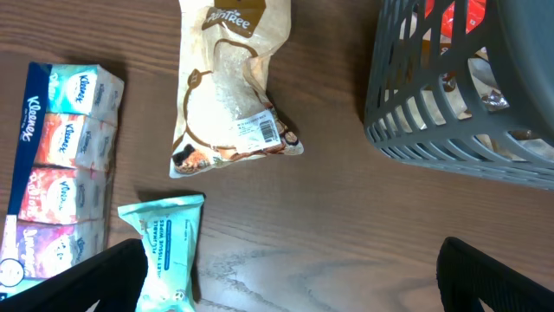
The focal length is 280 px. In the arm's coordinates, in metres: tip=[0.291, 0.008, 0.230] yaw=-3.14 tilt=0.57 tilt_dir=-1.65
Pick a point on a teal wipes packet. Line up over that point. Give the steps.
Teal wipes packet: pixel (164, 219)
Where the gripper would land: (267, 206)
Gap right in the image ≈ -0.108 m
Gap up in the image ≈ -0.012 m
Image right, in the arm's axes = (cos(yaw), sin(yaw)) = (cos(-3.14), sin(-3.14)) = (-1.000, -0.002)
Image up, in the arm's axes = (-sin(yaw), cos(yaw)) = (0.002, -1.000)
Move = gap right × image right + gap up × image up = -0.108 × (-1.000, -0.002) + (-0.012) × (0.002, -1.000) = (0.108, 0.012) m
Target = tip + move = (0.291, 0.008) + (0.108, 0.012) = (0.399, 0.020) m
Length of the move = √(0.108² + 0.012²) = 0.109 m
Lined up before the move (within 0.02 m)? 0.109 ≥ 0.02, so no
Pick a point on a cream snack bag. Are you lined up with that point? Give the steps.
Cream snack bag: pixel (231, 130)
Where the gripper would land: (267, 206)
Gap right in the image ≈ -0.041 m
Gap up in the image ≈ 0.085 m
Image right, in the arm's axes = (cos(yaw), sin(yaw)) = (cos(-3.14), sin(-3.14)) = (-1.000, -0.002)
Image up, in the arm's axes = (-sin(yaw), cos(yaw)) = (0.002, -1.000)
Move = gap right × image right + gap up × image up = -0.041 × (-1.000, -0.002) + 0.085 × (0.002, -1.000) = (0.041, -0.085) m
Target = tip + move = (0.291, 0.008) + (0.041, -0.085) = (0.332, -0.077) m
Length of the move = √(0.041² + (-0.085)²) = 0.094 m
Lined up (within 0.02 m)? 0.094 ≥ 0.02, so no
